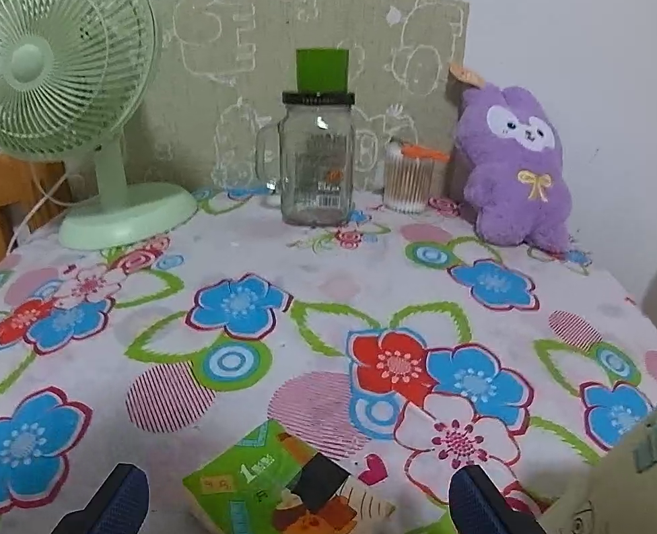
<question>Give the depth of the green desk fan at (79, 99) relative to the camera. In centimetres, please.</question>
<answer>29.7</answer>
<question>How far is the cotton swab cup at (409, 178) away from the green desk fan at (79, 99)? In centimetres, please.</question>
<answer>35.9</answer>
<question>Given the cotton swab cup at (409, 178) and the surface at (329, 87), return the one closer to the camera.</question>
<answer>surface at (329, 87)</answer>
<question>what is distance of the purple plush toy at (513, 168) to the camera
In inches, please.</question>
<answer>16.6</answer>
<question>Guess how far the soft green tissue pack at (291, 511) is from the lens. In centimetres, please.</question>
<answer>13.8</answer>
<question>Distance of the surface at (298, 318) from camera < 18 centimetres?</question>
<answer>No.</answer>
